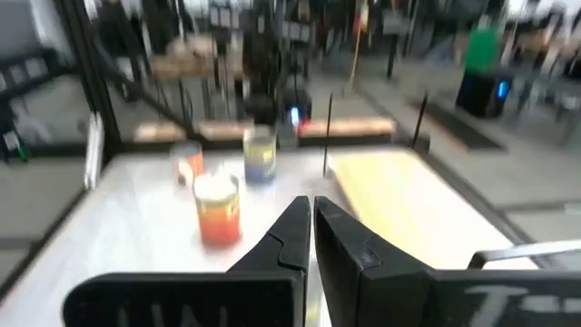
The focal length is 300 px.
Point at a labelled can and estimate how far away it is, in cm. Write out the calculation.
Position in the image: (259, 135)
Endpoints: (259, 126), (259, 183)
Span in the image = 183 - 126 = 57 px
True span ≈ 11.0 cm
Distance from the camera = focal length * true span / span in the image = 300 * 11.0 / 57 = 57.9 cm
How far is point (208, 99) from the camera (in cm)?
101.3
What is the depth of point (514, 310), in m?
0.038
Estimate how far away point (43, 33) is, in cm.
56.4
